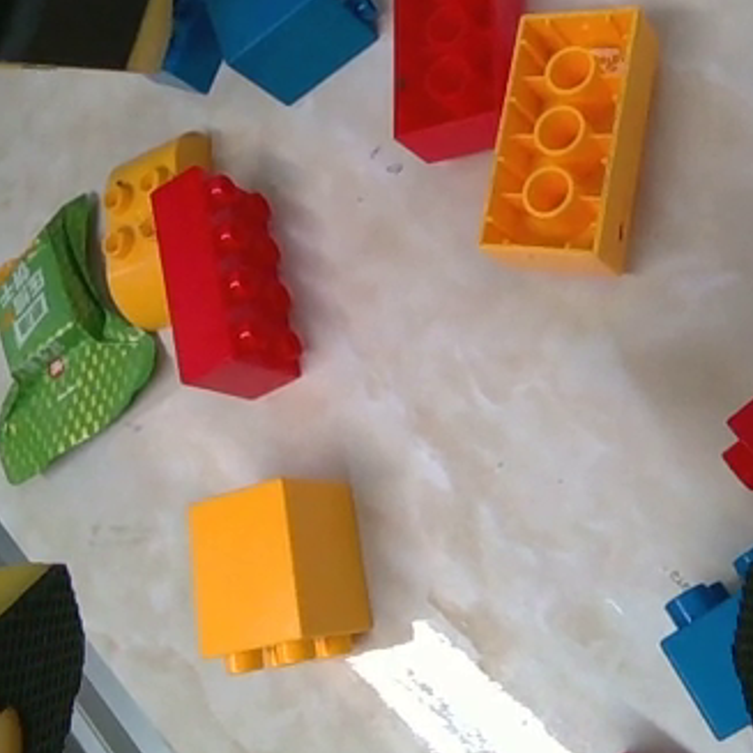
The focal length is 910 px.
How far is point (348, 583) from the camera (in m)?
0.232
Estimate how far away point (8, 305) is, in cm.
31.4
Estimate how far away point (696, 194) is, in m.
0.223
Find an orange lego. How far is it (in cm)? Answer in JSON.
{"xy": [279, 569], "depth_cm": 21.7}
